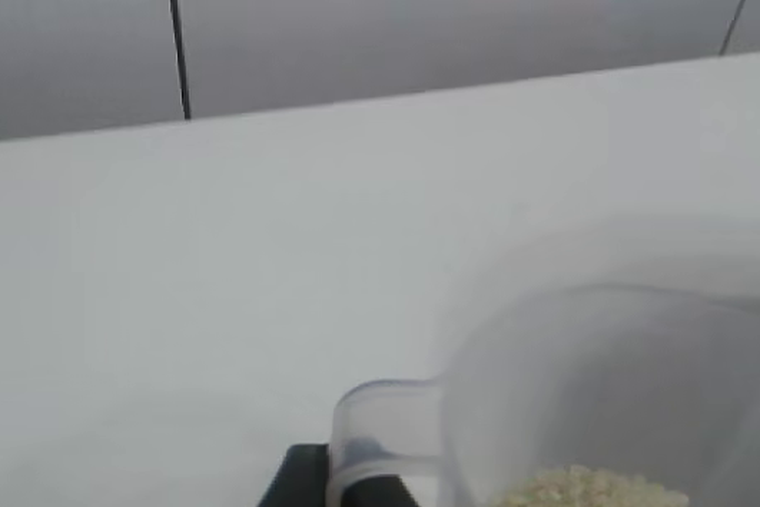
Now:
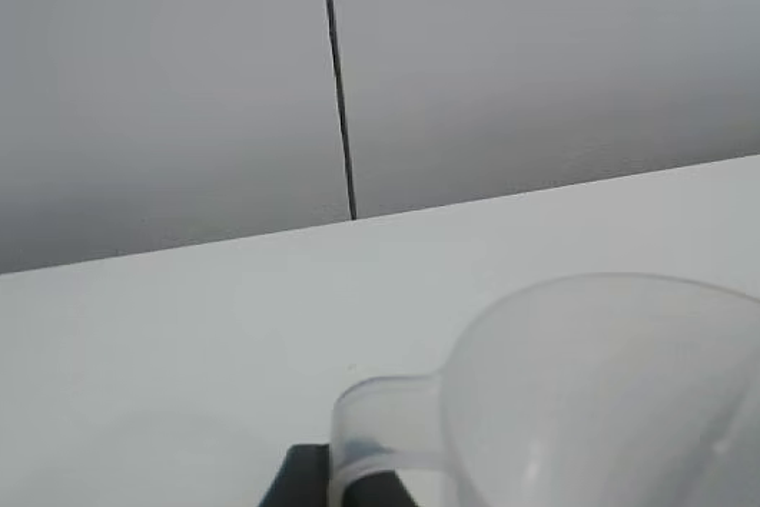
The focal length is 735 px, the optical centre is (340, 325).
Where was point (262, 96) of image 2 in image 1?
out of view
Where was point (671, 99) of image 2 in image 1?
[518, 32]
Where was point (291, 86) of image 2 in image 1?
out of view
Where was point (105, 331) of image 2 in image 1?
out of view
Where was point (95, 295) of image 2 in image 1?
out of view
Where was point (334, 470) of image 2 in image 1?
on the gripper
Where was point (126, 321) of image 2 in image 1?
out of view
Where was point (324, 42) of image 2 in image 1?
out of view
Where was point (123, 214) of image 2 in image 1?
out of view
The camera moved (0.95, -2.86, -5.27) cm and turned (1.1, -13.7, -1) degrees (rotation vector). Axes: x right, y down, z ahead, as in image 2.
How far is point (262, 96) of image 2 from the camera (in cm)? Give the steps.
Match in image 1: out of view, so can't triangulate
Estimated depth ≈ 46.2 cm
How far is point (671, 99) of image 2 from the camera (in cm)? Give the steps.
Match in image 1: (518, 32)
Lens distortion: small
Without the rotation = (518, 32) rotated by (-1.1, 13.7, 1) degrees = (723, 27)
Disparity in y = 27 - 99 = -72 px
Pixels from centre = 27 - 325 = -298 px
Depth = (focal length · move down - pixels from centre · move ahead) / disparity = (735 · (-2.86) - (-298) · (-5.27)) / (-72) = (-2102.1 - 1570.46) / (-72) = -3672.56 / (-72) = 51.0 cm
